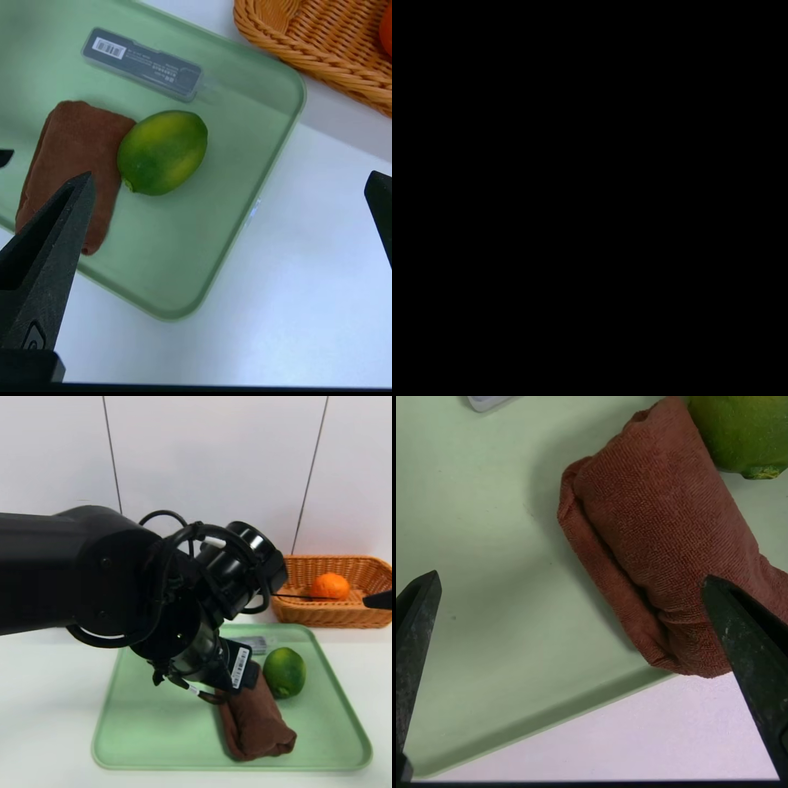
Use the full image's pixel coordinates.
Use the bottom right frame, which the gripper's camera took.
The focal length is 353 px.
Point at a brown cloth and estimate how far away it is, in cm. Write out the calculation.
Location: (662, 554)
Opposite edges: (602, 594), (737, 507)
Apparent size = sqrt((737 - 602)^2 + (594 - 507)^2) = 161 px
Physical size ≈ 7.6 cm
Distance from the camera = focal length * physical size / apparent size = 353 * 7.6 / 161 = 16.7 cm
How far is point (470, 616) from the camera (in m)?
0.220
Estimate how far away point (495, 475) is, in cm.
20.7
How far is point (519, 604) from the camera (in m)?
0.219
